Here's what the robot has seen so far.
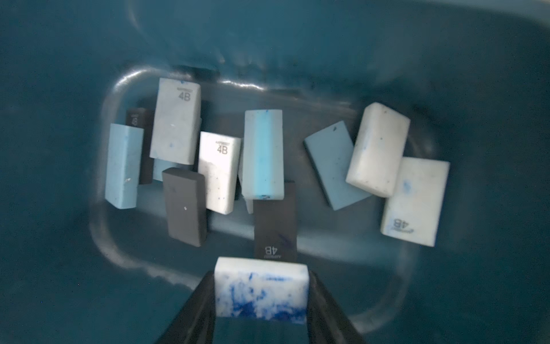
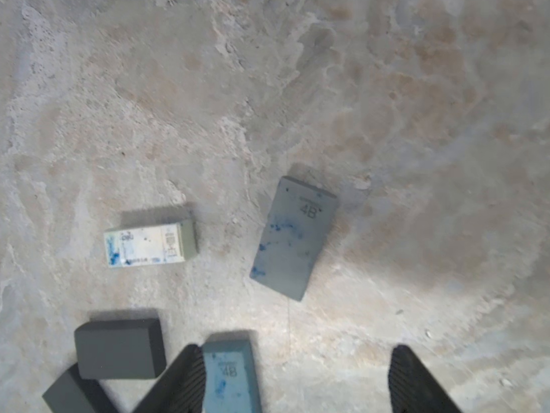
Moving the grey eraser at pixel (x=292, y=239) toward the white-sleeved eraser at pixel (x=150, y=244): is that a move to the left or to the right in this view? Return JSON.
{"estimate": "left"}

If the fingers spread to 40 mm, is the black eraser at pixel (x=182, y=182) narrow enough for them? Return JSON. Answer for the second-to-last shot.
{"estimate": true}

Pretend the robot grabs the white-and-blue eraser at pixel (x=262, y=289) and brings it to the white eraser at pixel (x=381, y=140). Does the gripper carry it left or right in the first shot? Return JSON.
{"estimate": "right"}

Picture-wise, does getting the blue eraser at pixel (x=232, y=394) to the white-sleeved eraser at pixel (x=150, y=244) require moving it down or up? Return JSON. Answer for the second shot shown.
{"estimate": "up"}

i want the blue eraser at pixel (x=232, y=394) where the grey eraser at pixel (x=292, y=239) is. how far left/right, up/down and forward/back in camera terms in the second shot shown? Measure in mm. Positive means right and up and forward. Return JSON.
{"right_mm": 27, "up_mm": 67, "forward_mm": -11}

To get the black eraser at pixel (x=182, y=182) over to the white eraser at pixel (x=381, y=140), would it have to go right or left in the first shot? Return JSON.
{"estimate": "right"}

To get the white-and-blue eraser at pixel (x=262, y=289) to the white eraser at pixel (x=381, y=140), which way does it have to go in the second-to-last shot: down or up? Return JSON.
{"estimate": "up"}

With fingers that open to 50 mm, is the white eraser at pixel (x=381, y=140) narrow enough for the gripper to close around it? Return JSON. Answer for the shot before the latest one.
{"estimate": true}

